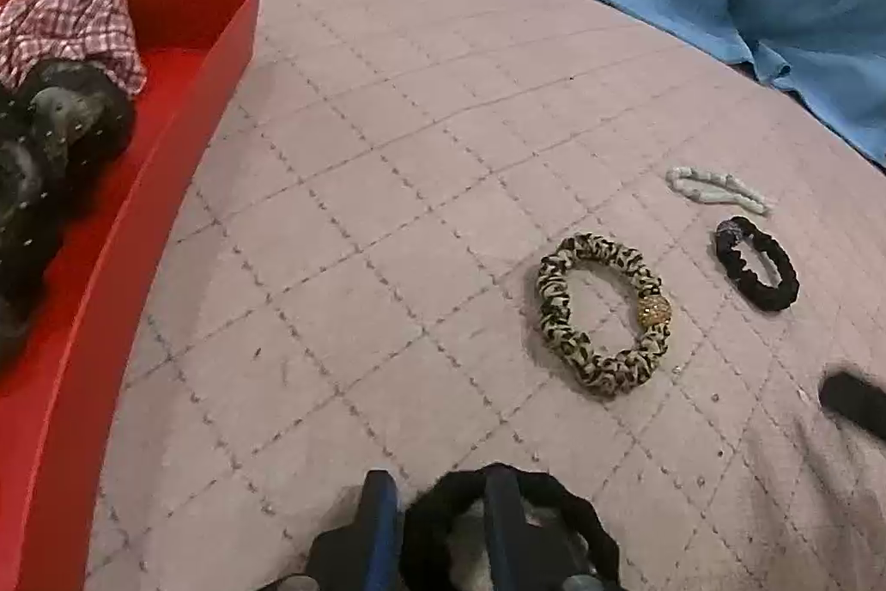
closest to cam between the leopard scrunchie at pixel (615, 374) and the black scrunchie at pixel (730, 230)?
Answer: The leopard scrunchie sits closer.
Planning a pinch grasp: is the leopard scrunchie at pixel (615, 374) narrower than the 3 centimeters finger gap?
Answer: no
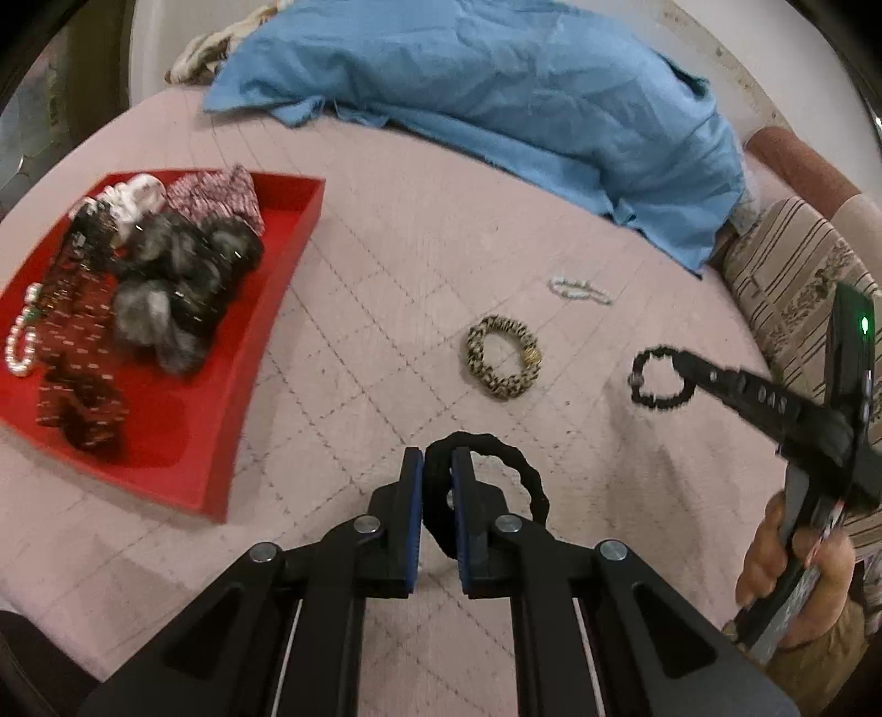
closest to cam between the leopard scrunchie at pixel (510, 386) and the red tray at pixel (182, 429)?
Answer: The red tray sits closer.
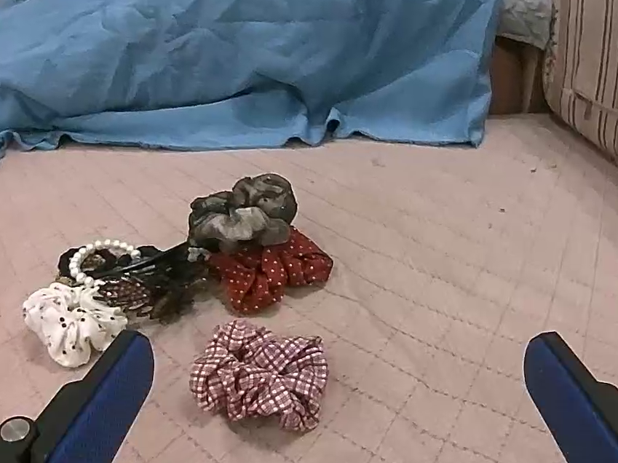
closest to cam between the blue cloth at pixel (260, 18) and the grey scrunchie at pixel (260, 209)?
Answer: The grey scrunchie sits closer.
